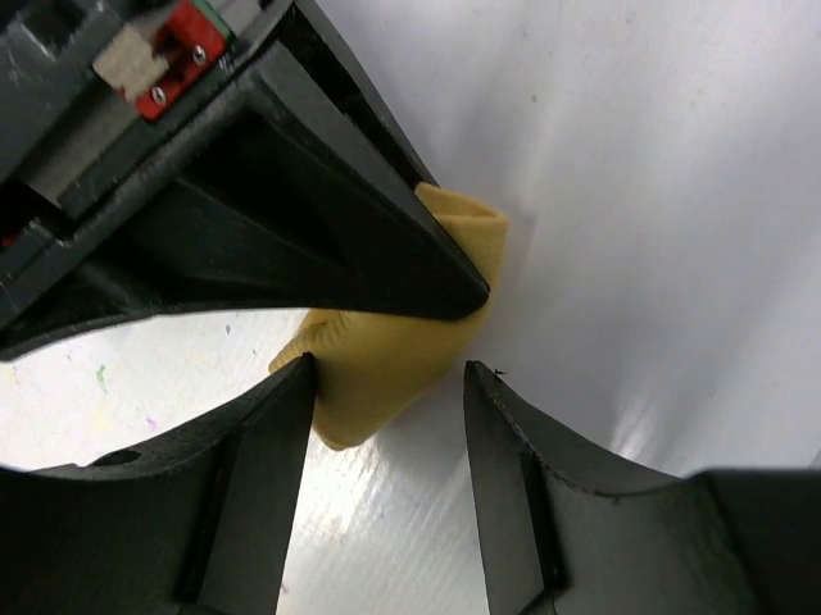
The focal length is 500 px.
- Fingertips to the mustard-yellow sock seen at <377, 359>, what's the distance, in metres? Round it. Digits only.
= 0.01
